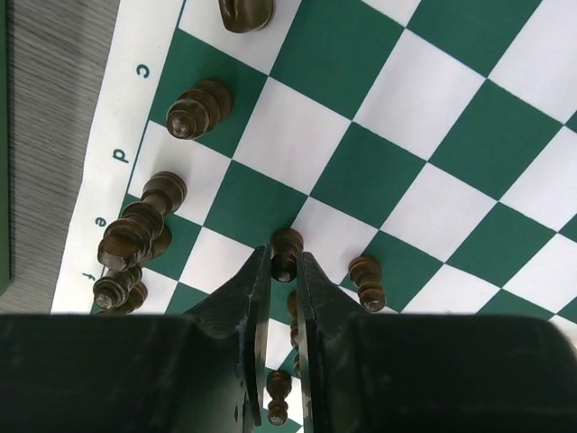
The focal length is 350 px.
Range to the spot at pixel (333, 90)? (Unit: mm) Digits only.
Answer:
135
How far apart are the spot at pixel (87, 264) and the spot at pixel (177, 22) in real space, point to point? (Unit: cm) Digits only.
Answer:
12.5
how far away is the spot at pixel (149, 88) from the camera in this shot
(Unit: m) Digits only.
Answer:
0.137
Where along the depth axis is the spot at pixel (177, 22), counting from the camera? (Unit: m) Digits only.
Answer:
0.126
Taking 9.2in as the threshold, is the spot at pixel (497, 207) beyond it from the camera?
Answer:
Nope
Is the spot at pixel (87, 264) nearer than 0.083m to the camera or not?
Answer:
Nope
